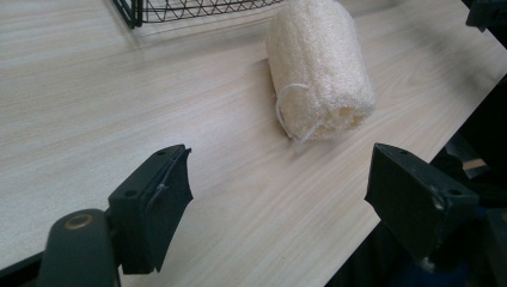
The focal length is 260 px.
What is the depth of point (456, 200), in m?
0.06
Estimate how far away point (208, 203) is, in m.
0.15
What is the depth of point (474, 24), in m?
0.26
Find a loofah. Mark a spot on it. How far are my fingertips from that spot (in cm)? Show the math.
Where the fingertips would meet: pixel (275, 160), depth ≈ 11.4 cm
Loofah: pixel (319, 66), depth ≈ 15.2 cm
Ahead = object depth − fingertip depth = 15.2 − 11.4 = 3.8 cm
Right of the fingertips ≈ 2.9 cm
Down from the fingertips ≈ -5.3 cm
Straight-line distance = √(ahead² + right² + down²) = √(3.8² + 2.9² + (-5.3)²) = 7.1 cm
